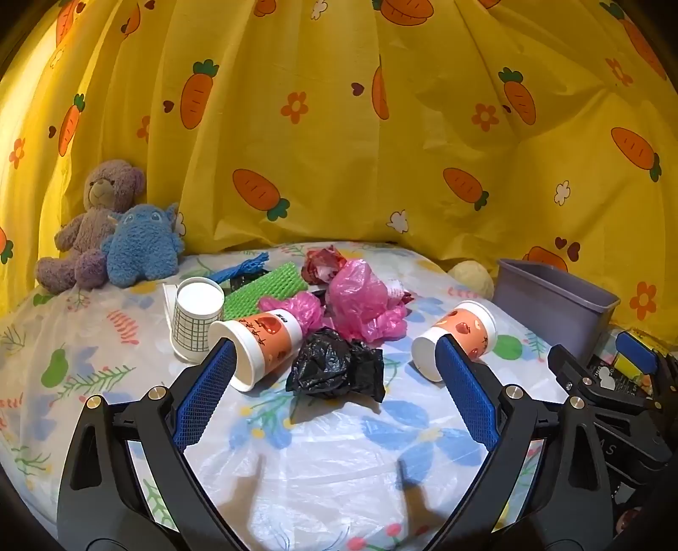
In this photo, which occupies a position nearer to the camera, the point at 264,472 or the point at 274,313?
the point at 264,472

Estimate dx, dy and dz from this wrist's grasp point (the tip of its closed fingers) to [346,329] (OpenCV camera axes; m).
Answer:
(0.013, 0.033, 0.156)

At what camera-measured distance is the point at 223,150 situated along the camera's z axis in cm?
47.9

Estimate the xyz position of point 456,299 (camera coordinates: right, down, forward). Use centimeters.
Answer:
(21.2, 5.1, 41.6)

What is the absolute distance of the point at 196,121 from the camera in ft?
1.528

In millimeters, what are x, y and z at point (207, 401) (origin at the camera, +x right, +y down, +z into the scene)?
(-49, 50, 80)

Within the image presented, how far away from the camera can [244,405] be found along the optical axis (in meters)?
0.199

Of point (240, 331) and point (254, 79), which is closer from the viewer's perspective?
point (240, 331)

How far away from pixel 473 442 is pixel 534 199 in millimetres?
682

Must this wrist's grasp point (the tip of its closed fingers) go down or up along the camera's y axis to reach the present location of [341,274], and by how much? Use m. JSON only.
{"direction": "up", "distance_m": 0.030}

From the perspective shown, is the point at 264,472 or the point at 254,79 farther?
the point at 254,79

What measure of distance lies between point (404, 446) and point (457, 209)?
0.657 m

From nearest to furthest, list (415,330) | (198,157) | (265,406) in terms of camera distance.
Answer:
(265,406) → (415,330) → (198,157)

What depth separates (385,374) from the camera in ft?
0.832

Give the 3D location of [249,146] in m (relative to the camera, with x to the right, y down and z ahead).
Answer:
(-0.205, -0.294, 0.542)

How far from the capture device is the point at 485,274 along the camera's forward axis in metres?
0.562

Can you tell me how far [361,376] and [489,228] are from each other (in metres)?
0.689

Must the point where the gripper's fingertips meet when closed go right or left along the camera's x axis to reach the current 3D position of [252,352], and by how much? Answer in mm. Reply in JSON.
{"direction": "left", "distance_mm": 69}

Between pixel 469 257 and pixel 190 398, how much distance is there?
2.538 ft

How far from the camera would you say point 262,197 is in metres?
0.602

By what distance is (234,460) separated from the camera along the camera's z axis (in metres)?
0.144

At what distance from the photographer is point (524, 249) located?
0.595 metres

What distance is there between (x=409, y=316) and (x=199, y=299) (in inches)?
11.12

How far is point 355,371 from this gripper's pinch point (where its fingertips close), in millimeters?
92

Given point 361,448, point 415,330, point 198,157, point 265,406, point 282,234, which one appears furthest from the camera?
point 282,234

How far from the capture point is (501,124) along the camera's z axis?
1.736 ft
